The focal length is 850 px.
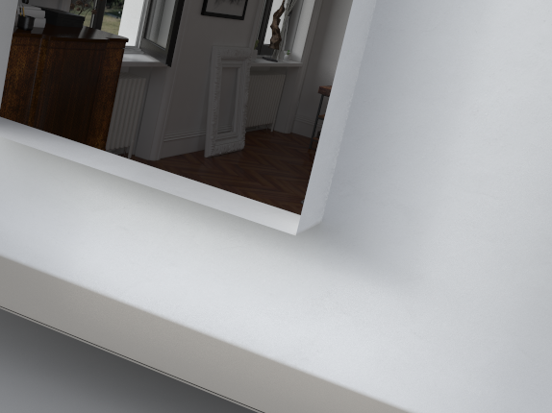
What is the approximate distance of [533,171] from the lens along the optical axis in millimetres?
3149

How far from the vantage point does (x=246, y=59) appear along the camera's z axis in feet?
28.6

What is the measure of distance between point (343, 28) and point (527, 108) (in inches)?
295

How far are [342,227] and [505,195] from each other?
67 centimetres

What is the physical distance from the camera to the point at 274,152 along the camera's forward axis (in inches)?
367

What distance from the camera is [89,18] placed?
666 centimetres

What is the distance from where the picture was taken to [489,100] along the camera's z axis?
317 cm

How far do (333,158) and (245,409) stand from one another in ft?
5.76

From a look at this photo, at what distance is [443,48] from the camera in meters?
3.20

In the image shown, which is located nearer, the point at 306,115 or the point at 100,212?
the point at 100,212

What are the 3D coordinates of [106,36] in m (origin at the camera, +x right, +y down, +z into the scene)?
(-1.06, -1.07, 5.36)

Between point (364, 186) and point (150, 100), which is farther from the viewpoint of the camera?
point (150, 100)

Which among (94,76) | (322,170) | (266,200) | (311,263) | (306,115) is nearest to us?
(322,170)

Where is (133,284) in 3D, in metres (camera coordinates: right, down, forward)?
(-0.64, 0.35, 3.89)

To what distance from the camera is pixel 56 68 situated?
15.9ft

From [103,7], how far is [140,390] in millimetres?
3419

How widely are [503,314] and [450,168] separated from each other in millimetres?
602

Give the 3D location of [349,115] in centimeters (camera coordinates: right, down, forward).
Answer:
(29, -36, 339)

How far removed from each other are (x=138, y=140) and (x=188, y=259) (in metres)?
4.06

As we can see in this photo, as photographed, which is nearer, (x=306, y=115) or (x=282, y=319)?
(x=282, y=319)

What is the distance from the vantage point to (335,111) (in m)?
3.21

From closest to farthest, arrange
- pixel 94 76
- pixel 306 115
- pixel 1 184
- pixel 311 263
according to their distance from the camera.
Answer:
pixel 311 263
pixel 1 184
pixel 94 76
pixel 306 115

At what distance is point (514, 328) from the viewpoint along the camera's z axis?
3269mm
